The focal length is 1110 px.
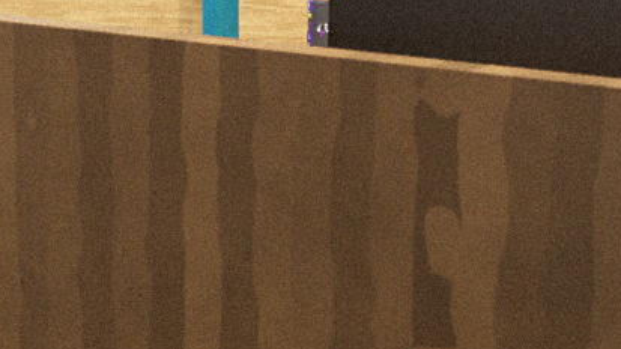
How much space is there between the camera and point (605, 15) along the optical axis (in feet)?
1.888

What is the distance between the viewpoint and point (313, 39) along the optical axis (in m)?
2.503

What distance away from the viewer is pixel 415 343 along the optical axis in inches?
16.29

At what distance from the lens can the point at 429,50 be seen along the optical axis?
594mm

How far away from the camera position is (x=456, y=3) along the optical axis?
0.586 m
